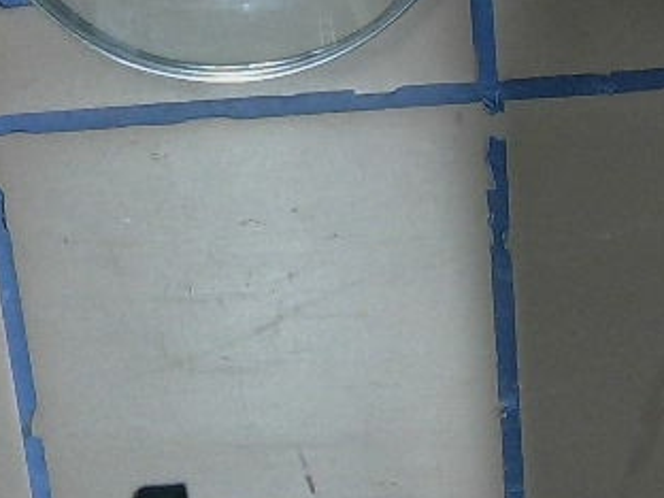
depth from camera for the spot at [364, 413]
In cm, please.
49.8 cm
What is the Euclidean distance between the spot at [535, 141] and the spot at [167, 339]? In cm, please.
20.3 cm
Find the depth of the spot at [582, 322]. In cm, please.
47.2 cm
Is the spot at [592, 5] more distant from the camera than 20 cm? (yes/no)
yes
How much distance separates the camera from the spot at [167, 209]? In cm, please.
47.6 cm
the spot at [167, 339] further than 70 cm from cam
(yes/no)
no
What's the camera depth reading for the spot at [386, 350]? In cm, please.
48.6 cm
